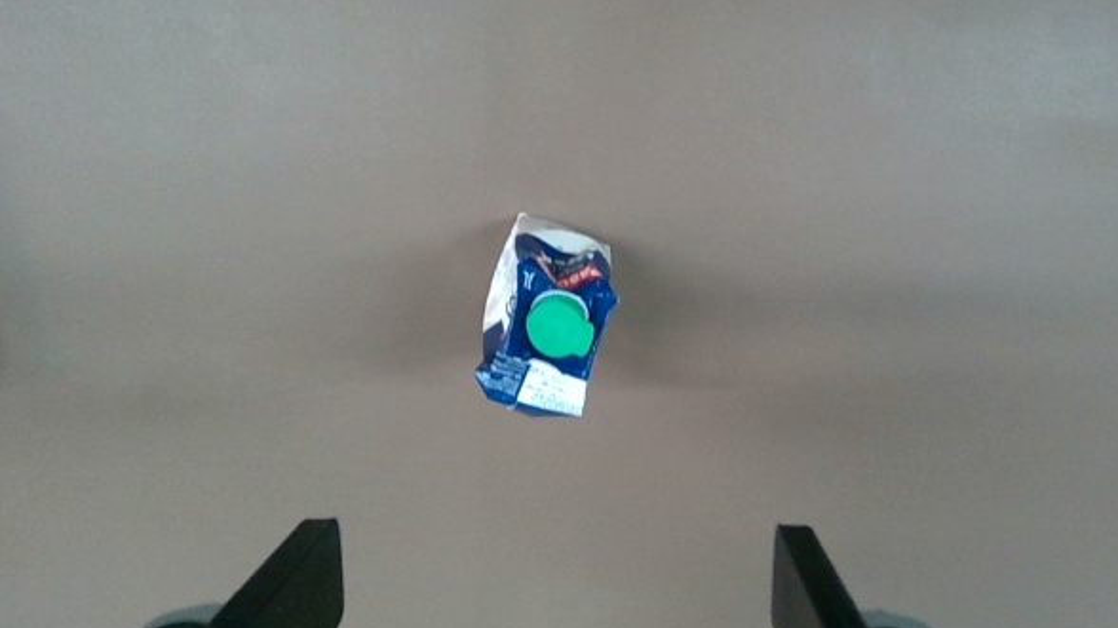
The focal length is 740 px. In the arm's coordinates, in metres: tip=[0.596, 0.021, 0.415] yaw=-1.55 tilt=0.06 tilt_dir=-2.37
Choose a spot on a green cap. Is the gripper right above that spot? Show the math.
Green cap: at (559, 328)
Spot straight below the gripper: (571, 325)
Gap right in the picture ~ -0.007 m
Gap up in the picture ~ -0.001 m
Picture right, in the arm's axes = (cos(yaw), sin(yaw)) = (cos(-1.55), sin(-1.55)) = (0.021, -1.000)
Picture up, in the arm's axes = (-sin(yaw), cos(yaw)) = (1.000, 0.021)
Move = gap right * picture right + gap up * picture up = -0.007 * (0.021, -1.000) + (-0.001) * (1.000, 0.021) = (-0.001, 0.007) m
Goal = tip + move = (0.596, 0.021) + (-0.001, 0.007) = (0.595, 0.028) m
Distance to move = sqrt((-0.001)**2 + 0.007**2) = 0.007 m
Lined up (within 0.02 m)? 0.007 < 0.02, so yes
